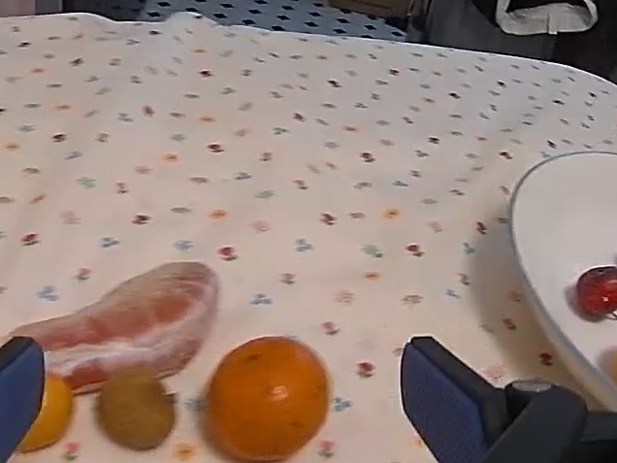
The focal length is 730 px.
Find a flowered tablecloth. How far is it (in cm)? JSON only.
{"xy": [59, 171], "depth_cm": 34.4}
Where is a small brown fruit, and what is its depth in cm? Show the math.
Position in the image: (137, 409)
Endpoints: (106, 380), (165, 439)
Apparent size = √((165 - 106)² + (439 - 380)²) = 83 px
True size ≈ 2.8 cm
Distance from the camera = focal length · true size / apparent size = 730 · 2.8 / 83 = 24.6 cm
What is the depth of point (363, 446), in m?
0.245
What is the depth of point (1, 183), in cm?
33.9
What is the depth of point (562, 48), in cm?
116.4
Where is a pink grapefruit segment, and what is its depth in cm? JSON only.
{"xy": [137, 328], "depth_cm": 25.3}
